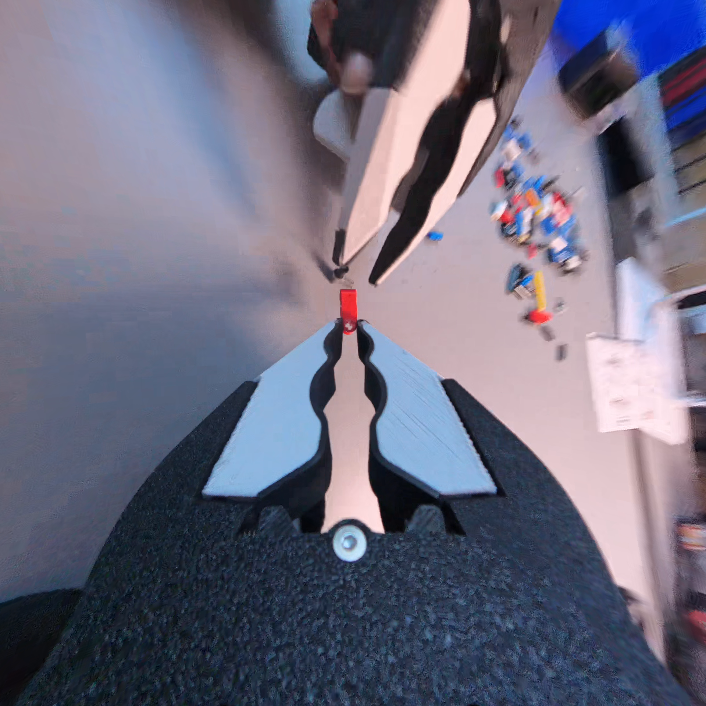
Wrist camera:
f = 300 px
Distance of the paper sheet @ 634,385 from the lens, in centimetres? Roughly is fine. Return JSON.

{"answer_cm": 36}

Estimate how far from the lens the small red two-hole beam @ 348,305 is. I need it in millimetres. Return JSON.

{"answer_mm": 149}

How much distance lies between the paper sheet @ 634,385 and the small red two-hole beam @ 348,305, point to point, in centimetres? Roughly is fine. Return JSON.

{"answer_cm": 41}

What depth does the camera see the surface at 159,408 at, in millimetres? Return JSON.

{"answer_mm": 130}

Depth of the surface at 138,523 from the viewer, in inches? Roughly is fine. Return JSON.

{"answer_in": 2}

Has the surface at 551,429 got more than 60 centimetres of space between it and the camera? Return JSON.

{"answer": false}

